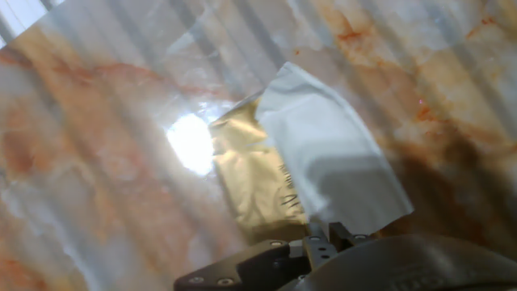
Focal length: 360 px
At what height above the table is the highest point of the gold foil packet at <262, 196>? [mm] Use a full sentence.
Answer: Measured up from the table, the highest point of the gold foil packet at <262, 196> is at 56 mm.
